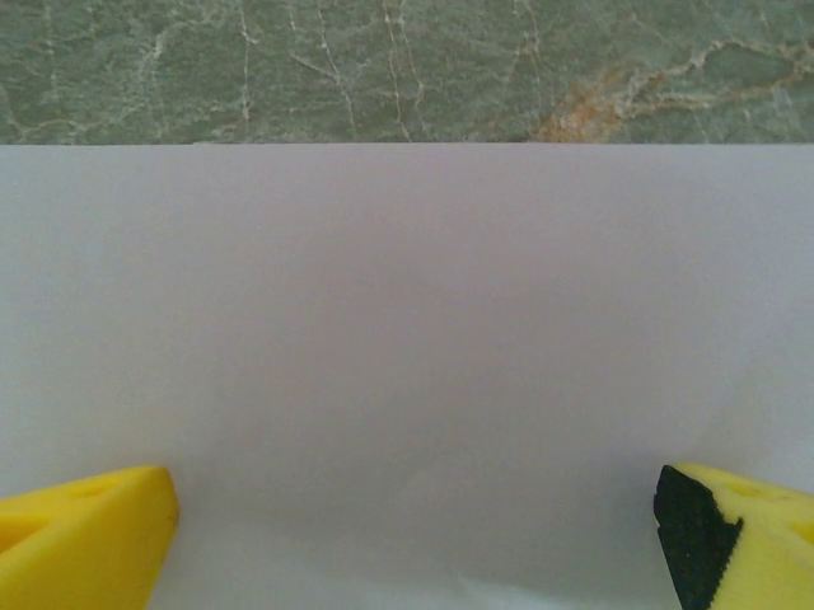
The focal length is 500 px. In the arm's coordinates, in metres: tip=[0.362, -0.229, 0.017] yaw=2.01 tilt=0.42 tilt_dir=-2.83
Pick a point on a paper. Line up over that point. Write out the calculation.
Paper: at (413, 369)
Spot straight below the gripper: (406, 482)
Error right in the image ≈ 0.002 m
Error up in the image ≈ 0.022 m
Image right, in the arm's axes = (cos(yaw), sin(yaw)) = (cos(2.01), sin(2.01)) = (-0.425, 0.905)
Image up, in the arm's axes = (-sin(yaw), cos(yaw)) = (-0.905, -0.425)
Move = error right · image right + error up · image up = 0.002 · (-0.425, 0.905) + 0.022 · (-0.905, -0.425) = (-0.021, -0.008) m
Target = tip + move = (0.362, -0.229) + (-0.021, -0.008) = (0.341, -0.237) m
Length of the move = √((-0.021)² + (-0.008)²) = 0.022 m
Lined up before moving (within 0.02 m)? 0.022 ≥ 0.02, so no
